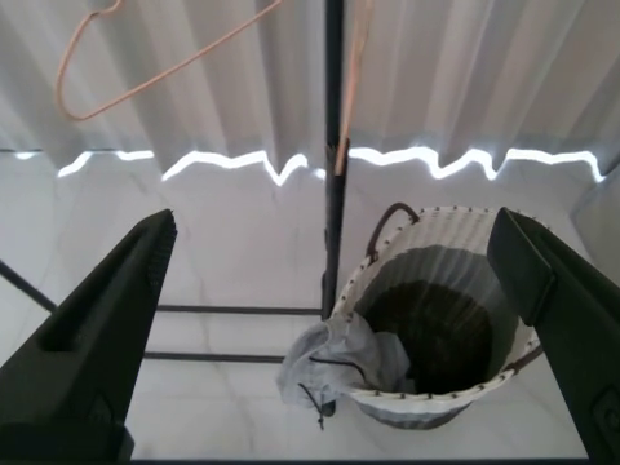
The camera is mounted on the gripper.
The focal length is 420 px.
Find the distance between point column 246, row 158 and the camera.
60.0 inches
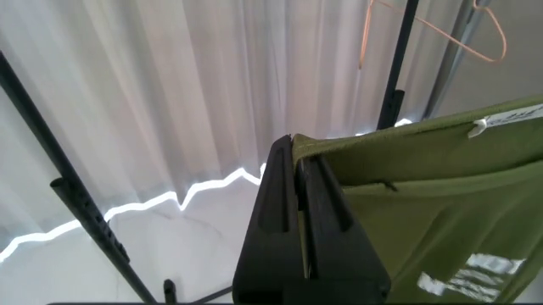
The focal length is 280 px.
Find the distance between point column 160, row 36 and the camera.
39.3 inches
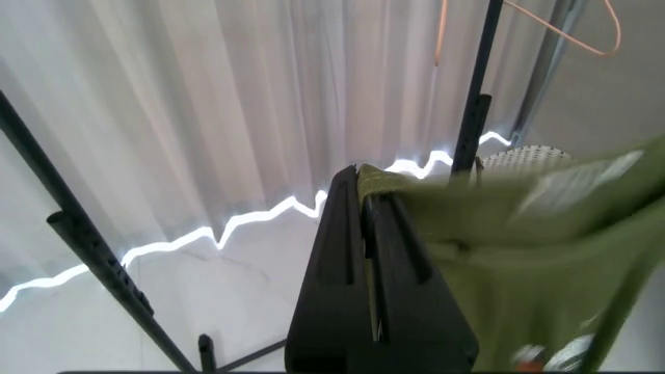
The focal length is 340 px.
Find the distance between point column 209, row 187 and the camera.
50.3 inches
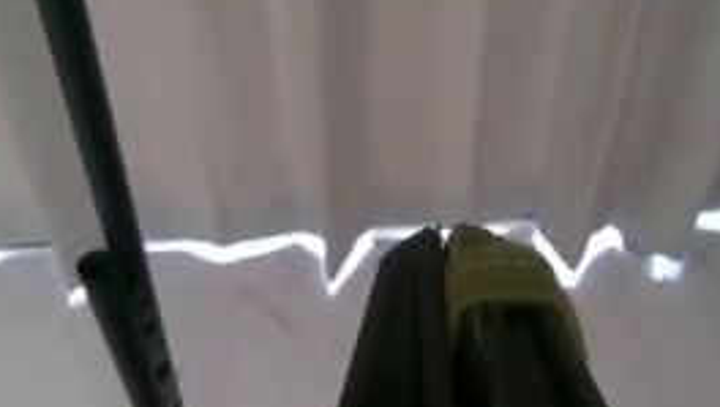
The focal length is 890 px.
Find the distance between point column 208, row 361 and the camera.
53.1 inches
